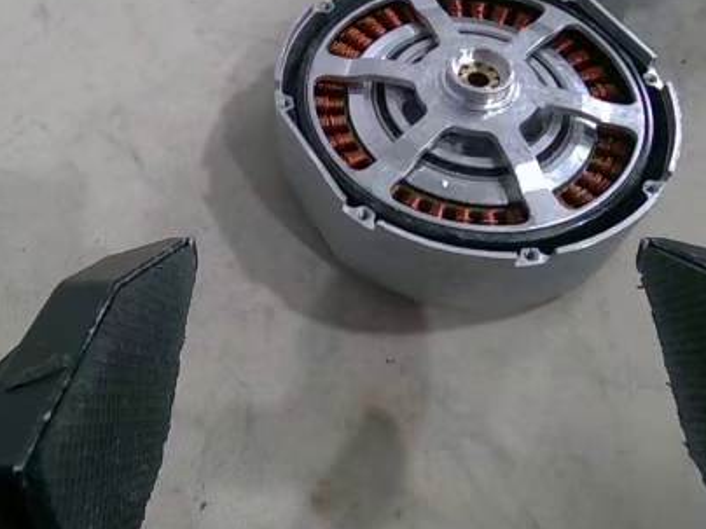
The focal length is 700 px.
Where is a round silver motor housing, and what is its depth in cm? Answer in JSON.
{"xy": [453, 226], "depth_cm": 14.4}
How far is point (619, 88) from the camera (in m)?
0.169
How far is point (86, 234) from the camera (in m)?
0.165
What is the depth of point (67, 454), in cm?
6.4
